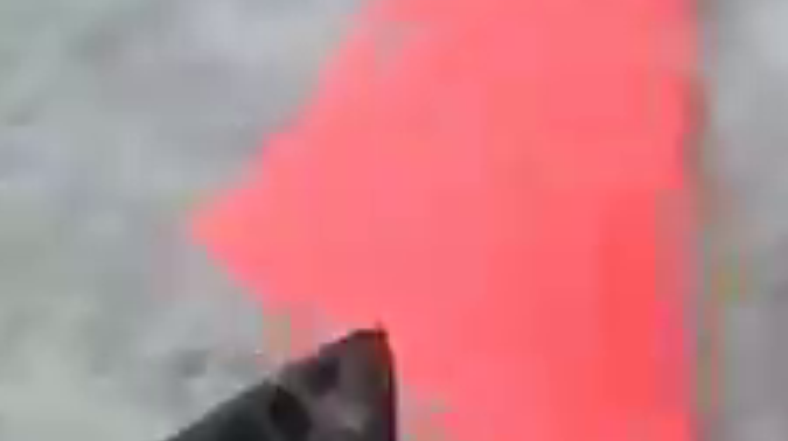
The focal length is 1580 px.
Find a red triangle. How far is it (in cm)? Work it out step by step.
Position in the image: (474, 194)
Edge pixels: (246, 178), (687, 173)
Size in pixels = √((687 − 246)² + (178 − 173)²) = 441 px
Actual size ≈ 4.6 cm
Distance = focal length × actual size / size in pixels = 1580 × 4.6 / 441 = 16.5 cm
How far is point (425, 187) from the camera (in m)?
0.17
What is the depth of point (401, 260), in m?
0.17
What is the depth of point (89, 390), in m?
0.17
